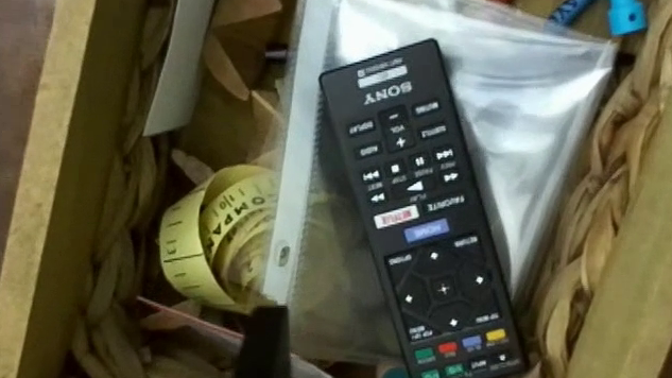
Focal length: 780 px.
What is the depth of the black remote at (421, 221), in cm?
28.2
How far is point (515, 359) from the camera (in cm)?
29.1
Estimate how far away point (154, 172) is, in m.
0.291
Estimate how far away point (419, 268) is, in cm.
28.7
